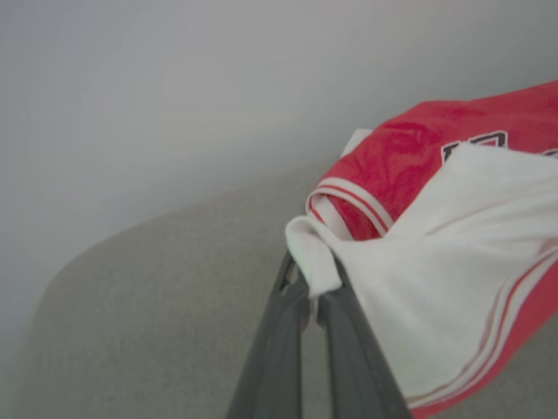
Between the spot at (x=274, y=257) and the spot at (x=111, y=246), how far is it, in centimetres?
18.7 cm
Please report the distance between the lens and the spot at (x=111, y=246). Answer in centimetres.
32.1 cm
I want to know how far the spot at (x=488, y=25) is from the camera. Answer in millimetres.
328 mm
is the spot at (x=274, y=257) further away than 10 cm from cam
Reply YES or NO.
YES
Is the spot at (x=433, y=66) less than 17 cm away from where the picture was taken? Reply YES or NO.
NO
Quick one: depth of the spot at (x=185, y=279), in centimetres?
26.3 cm
